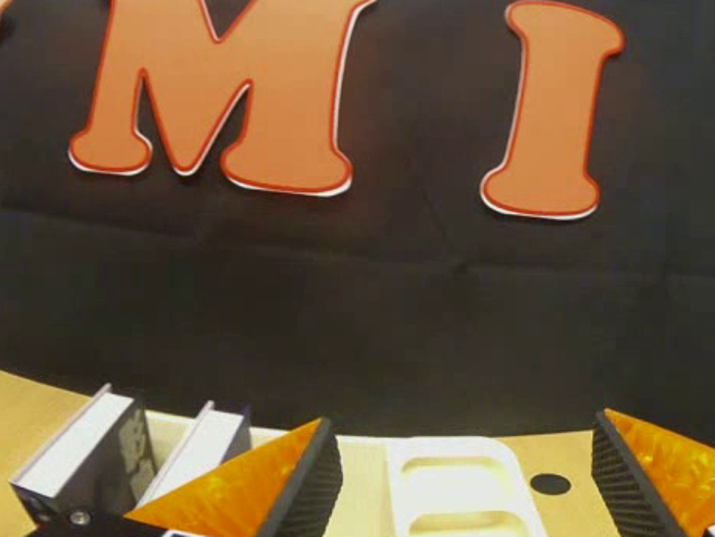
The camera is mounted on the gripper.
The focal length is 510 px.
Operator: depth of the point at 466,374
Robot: 659 mm.
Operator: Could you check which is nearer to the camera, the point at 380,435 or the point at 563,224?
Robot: The point at 563,224.
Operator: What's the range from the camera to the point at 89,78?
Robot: 528 mm.
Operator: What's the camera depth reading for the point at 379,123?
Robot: 545 mm.
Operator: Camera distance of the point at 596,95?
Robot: 528 mm.
